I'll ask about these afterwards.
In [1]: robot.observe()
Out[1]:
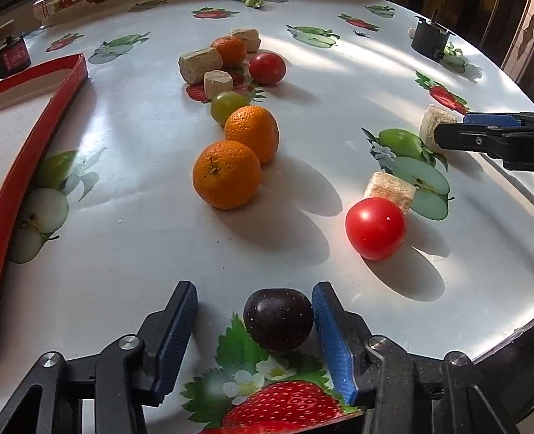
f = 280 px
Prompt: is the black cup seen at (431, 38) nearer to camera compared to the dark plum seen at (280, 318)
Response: no

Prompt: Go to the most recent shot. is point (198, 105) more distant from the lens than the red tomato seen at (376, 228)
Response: yes

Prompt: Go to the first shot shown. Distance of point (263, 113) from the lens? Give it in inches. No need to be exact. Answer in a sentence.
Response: The depth of point (263, 113) is 6 inches.

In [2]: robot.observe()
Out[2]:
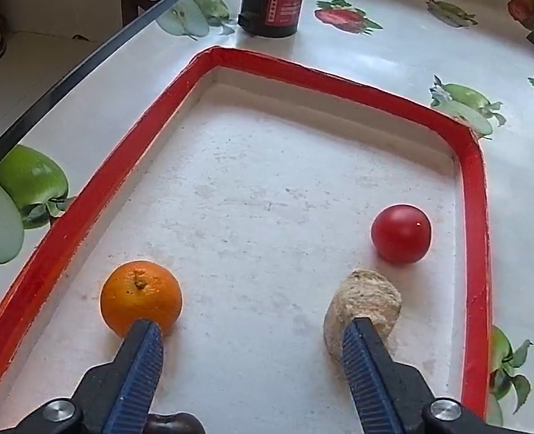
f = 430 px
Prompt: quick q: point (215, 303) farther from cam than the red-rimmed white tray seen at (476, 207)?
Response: no

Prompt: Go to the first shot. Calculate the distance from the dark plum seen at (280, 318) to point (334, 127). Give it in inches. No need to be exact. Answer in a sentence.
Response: Point (334, 127) lies at a distance from the dark plum seen at (280, 318) of about 6 inches.

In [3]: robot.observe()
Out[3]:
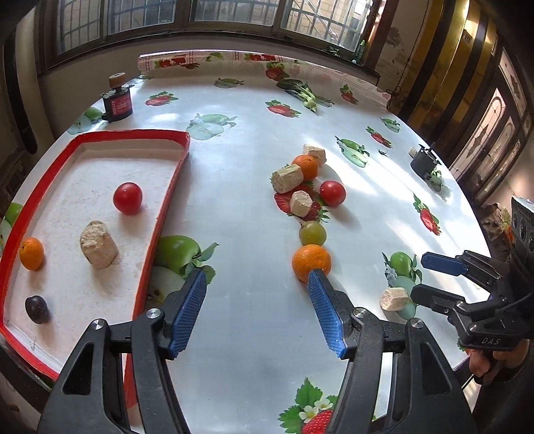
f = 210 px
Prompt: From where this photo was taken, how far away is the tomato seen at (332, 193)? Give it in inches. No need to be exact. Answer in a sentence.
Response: Along the camera's viewing axis, the tomato seen at (332, 193) is 9 inches out.

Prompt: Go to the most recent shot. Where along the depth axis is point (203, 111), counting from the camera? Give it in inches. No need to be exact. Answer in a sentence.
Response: Looking through the camera, point (203, 111) is about 13 inches away.

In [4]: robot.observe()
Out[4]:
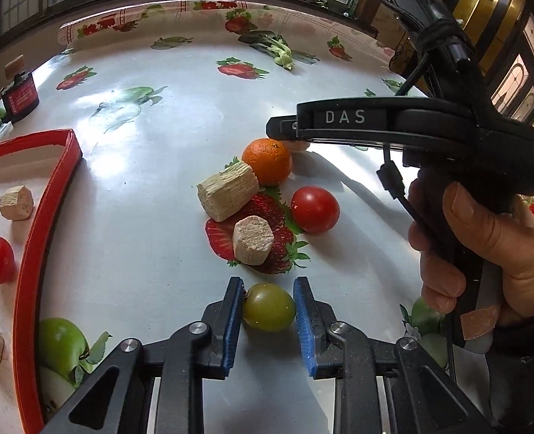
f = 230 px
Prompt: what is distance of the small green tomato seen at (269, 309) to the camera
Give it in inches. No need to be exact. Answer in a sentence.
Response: In camera coordinates, the small green tomato seen at (269, 309) has a depth of 4 inches.

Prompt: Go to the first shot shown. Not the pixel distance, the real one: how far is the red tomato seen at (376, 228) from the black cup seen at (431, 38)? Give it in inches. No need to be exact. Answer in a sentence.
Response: As the crow flies, the red tomato seen at (376, 228) to the black cup seen at (431, 38) is 17 inches.

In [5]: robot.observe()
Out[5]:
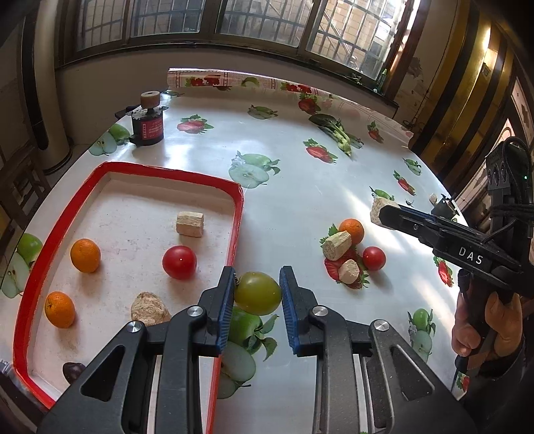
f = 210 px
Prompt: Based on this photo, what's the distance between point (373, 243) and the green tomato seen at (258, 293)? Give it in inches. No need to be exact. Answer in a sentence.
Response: Point (373, 243) and the green tomato seen at (258, 293) sit about 9 inches from each other.

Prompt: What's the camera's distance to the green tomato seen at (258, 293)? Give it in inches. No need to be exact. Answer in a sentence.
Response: The range from the camera to the green tomato seen at (258, 293) is 4 inches.

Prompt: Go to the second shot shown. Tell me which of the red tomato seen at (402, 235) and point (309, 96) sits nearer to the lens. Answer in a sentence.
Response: In the comparison between the red tomato seen at (402, 235) and point (309, 96), the closer to the camera is the red tomato seen at (402, 235).

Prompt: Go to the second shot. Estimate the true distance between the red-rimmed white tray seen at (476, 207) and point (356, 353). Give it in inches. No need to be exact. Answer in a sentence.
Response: A string stretched from the red-rimmed white tray seen at (476, 207) to point (356, 353) would measure 7 inches.

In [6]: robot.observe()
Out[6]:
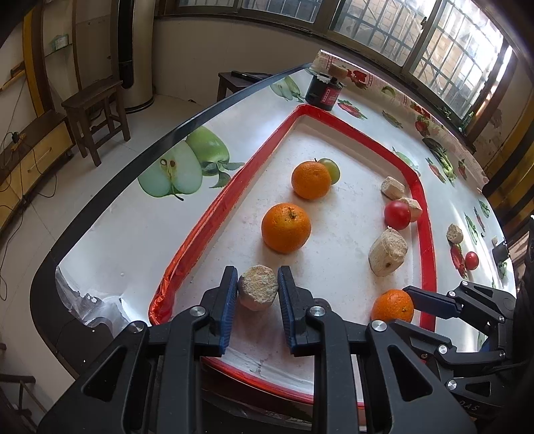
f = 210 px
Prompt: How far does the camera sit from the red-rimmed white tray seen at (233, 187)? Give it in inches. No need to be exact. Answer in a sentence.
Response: The distance between the lens and the red-rimmed white tray seen at (233, 187) is 6 inches.

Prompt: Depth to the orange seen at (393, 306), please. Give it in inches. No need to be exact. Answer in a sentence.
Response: Relative to the camera, the orange seen at (393, 306) sits at a depth of 5 inches.

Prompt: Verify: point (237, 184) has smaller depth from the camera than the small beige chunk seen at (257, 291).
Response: no

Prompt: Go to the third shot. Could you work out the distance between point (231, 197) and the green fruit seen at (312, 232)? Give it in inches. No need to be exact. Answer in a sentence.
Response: The estimated distance from the green fruit seen at (312, 232) to point (231, 197) is 4 inches.

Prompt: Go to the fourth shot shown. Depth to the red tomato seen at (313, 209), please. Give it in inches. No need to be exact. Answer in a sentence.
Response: The red tomato seen at (313, 209) has a depth from the camera of 6 inches.

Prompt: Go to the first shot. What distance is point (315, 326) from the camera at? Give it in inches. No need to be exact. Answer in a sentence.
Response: Measured from the camera, point (315, 326) is 5 inches away.

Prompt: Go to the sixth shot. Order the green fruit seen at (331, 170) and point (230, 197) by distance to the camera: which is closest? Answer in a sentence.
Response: The green fruit seen at (331, 170) and point (230, 197) differ in depth, and the closer of them is point (230, 197).

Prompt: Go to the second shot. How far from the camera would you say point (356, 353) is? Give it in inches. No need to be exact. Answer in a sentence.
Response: Along the camera's viewing axis, point (356, 353) is 4 inches out.

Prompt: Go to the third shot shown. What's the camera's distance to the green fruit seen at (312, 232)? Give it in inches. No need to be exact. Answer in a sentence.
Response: By my estimate, the green fruit seen at (312, 232) is 8 inches from the camera.

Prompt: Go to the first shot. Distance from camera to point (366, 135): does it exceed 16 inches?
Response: no

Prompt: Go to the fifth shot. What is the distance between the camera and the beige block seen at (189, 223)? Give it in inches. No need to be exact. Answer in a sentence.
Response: The estimated depth of the beige block seen at (189, 223) from the camera is 8 inches.

